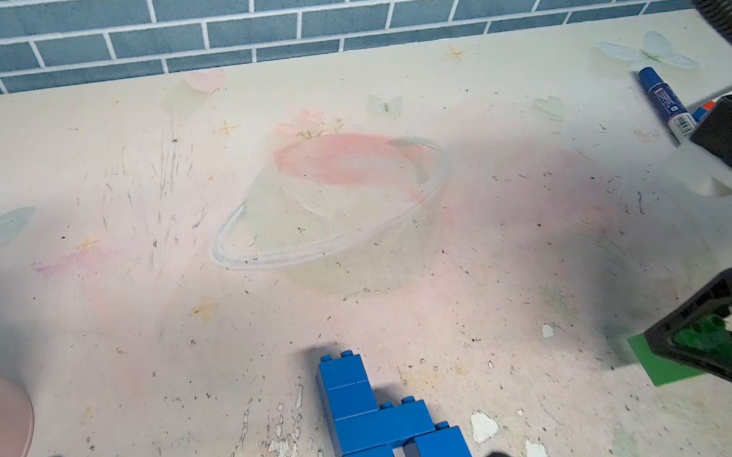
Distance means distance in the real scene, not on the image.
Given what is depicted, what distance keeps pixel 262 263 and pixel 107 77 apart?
1.165 ft

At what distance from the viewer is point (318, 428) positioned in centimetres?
30.6

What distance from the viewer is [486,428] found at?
1.080 feet

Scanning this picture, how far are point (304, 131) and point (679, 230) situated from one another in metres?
0.370

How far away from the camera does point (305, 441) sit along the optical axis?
29.9cm

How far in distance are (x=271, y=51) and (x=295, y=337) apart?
38.1 cm

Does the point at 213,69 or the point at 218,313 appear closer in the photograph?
the point at 218,313

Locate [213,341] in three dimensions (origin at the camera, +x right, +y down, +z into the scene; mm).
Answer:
(-126, 87, 322)

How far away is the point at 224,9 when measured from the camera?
0.488 m

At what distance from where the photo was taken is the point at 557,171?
487 millimetres

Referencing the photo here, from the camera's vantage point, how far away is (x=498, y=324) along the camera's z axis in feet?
1.235

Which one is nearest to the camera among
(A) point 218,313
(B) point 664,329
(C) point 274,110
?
(B) point 664,329

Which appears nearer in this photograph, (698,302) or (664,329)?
(698,302)

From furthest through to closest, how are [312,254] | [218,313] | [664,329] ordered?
1. [312,254]
2. [218,313]
3. [664,329]

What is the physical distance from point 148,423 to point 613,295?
39.3 cm

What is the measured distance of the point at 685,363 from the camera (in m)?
0.290

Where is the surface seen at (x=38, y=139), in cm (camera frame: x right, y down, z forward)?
(-37.3, -9.6, 40.5)

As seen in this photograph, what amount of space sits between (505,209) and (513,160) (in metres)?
0.068

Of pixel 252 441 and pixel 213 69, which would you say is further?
pixel 213 69

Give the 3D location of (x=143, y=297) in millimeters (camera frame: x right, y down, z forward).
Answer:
(-194, 57, 331)

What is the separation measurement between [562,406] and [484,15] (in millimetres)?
481

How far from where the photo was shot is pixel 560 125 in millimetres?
529

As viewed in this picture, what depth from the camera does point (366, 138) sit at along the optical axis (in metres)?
0.475
